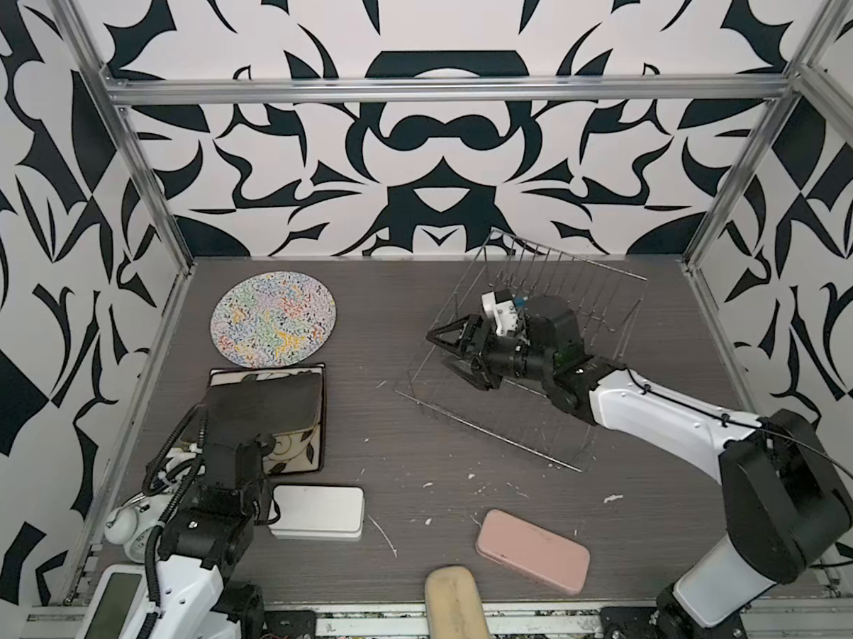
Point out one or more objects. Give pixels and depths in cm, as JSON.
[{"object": "round speckled plate", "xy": [266, 319], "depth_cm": 112.8}, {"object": "pink rectangular case", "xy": [559, 560], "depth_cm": 80.2}]
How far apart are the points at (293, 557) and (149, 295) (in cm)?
64.6
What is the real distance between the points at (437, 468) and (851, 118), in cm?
84.4
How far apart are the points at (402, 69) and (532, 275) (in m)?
0.488
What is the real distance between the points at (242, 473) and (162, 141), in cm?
73.4
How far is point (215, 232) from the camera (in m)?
1.217
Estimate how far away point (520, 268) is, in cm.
116.3
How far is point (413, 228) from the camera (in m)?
1.238
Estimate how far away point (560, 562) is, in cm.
80.1
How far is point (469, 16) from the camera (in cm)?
88.1
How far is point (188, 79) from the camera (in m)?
0.965
